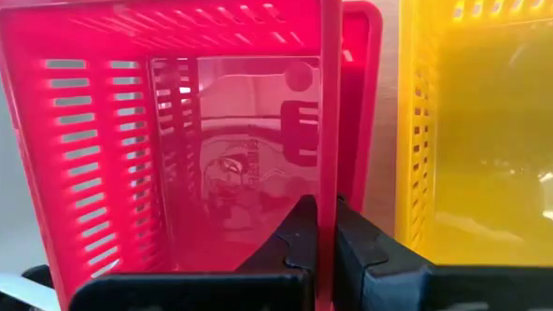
What's the range from the camera to the spot at pixel (492, 173)? Round it.
0.14 m
What's the range from the camera to the spot at pixel (338, 285)? Round it.
0.08 m
What's the range from the camera to the spot at pixel (327, 202)? Round it.
0.08 m
What's the range from the camera to the spot at pixel (473, 122)? Round it.
0.14 m
What's the range from the camera to the spot at pixel (360, 273)? Round it.
0.06 m
What's the range from the camera to the spot at pixel (472, 121)? Round it.
0.14 m
please estimate depth for the spot at pixel (449, 97)
Round it.
0.14 m
Kindly provide the distance between the spot at pixel (492, 173) and the spot at pixel (449, 97). Round it.
0.04 m
